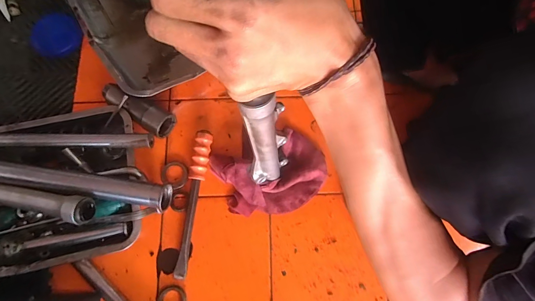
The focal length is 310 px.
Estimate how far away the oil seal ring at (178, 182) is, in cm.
58.7
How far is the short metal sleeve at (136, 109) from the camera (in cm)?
59.4
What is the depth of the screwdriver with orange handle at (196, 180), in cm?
55.4
